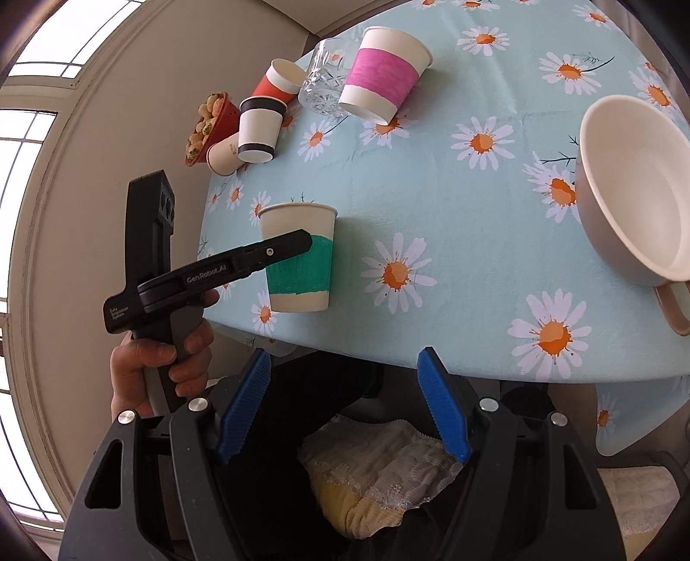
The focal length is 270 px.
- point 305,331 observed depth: 28.1 cm.
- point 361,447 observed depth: 42.0 cm.
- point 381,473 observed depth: 34.4 cm.
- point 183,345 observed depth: 18.0 cm.
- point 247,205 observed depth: 39.5 cm.
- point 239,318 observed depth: 37.7 cm.
